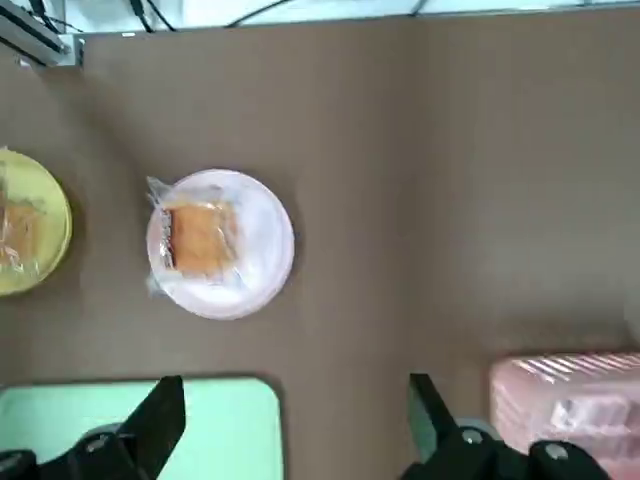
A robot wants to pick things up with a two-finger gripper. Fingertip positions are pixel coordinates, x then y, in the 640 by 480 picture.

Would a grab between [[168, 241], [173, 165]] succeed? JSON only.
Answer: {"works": false, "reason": "finger_hits_object"}

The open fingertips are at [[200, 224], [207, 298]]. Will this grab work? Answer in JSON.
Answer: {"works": false, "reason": "finger_hits_object"}

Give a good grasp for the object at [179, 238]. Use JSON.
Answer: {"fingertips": [[180, 275], [200, 199]]}

